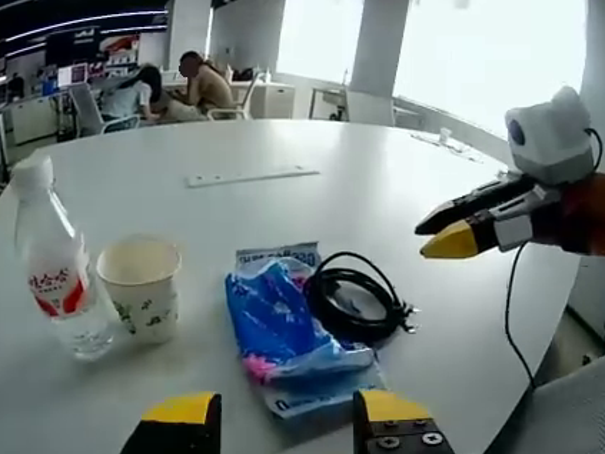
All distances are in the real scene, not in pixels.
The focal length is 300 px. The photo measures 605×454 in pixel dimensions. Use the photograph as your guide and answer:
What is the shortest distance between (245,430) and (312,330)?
0.337ft

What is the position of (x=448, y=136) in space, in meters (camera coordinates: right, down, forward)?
(0.912, -0.590, 1.680)

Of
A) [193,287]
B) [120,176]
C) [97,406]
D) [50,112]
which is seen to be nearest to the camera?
[97,406]

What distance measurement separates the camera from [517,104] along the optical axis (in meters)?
1.871

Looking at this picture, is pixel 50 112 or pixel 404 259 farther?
pixel 50 112

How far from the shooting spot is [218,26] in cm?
542.1

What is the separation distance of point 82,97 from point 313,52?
3058 millimetres

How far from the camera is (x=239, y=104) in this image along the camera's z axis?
8.867 ft

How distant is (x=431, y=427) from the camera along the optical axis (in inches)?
2.90

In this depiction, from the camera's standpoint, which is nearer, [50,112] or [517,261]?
[517,261]

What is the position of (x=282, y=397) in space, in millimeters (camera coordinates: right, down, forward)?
(-14, 124, 195)

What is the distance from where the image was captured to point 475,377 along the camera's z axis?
0.245 m

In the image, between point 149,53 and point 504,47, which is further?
point 149,53

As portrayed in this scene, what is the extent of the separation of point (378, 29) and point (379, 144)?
8.120ft

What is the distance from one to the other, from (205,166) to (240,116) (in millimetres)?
2199

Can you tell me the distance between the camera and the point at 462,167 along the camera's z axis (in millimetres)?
1104

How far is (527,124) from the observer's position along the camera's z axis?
17.8 cm

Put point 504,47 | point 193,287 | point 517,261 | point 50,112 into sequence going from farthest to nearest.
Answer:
point 50,112, point 504,47, point 517,261, point 193,287

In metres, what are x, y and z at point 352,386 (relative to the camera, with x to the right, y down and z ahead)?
(0.042, 0.127, 0.216)

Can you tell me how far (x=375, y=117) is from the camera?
5.506 feet

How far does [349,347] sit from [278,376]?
7.7cm

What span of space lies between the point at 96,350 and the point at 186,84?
287.1 centimetres

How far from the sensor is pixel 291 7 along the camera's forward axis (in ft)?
12.381
